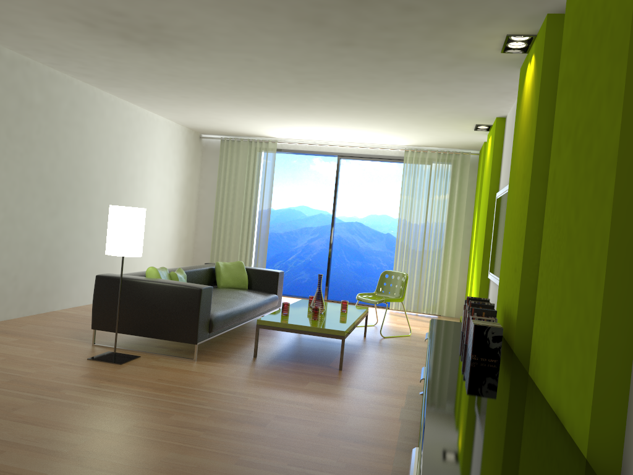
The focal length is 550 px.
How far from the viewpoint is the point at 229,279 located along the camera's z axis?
22.0ft

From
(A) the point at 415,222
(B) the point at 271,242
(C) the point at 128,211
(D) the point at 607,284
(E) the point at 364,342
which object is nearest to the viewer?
(D) the point at 607,284

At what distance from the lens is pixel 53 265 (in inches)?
241

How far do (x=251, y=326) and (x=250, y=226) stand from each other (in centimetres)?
314

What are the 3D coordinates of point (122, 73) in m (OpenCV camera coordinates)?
(-2.04, -1.72, 5.77)

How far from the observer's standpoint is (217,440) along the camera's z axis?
3.02 m

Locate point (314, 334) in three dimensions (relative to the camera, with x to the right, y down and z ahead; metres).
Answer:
(-0.02, 0.85, 4.82)

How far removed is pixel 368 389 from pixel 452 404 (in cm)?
218

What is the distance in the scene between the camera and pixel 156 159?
26.6ft

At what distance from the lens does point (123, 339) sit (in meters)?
5.17

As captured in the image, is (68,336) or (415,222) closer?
(68,336)

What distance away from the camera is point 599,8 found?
2.09m

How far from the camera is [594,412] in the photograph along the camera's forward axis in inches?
67.4

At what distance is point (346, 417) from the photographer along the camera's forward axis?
11.8 feet

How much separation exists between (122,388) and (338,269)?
11687mm

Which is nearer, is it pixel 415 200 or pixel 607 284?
pixel 607 284

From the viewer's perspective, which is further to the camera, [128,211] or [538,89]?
[128,211]

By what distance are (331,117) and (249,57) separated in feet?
7.71

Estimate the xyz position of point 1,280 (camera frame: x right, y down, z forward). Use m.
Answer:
(-3.11, 0.42, 5.41)

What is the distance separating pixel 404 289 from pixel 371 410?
3.08m

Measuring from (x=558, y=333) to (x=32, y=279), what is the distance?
5.37 m

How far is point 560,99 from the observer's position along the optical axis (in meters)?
2.65

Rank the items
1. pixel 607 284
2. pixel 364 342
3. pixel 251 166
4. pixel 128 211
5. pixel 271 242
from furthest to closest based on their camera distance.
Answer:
pixel 271 242
pixel 251 166
pixel 364 342
pixel 128 211
pixel 607 284
